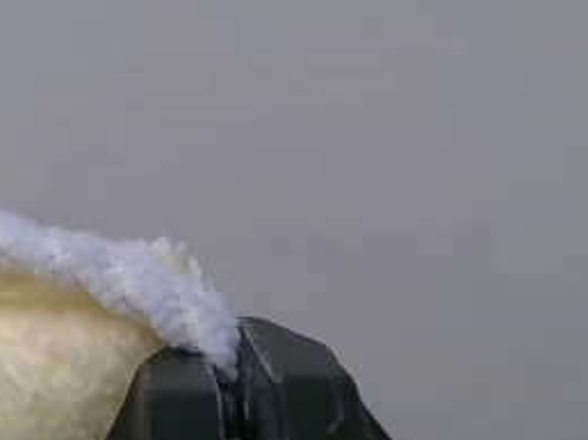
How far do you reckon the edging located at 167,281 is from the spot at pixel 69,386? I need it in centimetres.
roughly 1.7 centimetres
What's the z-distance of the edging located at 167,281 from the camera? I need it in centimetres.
roughly 9.8 centimetres
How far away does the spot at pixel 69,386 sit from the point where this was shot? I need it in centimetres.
roughly 8.7 centimetres
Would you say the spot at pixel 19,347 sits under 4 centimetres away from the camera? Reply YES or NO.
NO
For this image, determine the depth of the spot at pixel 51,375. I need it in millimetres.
roughly 87 millimetres
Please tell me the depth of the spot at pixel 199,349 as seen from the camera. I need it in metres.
roughly 0.089 metres
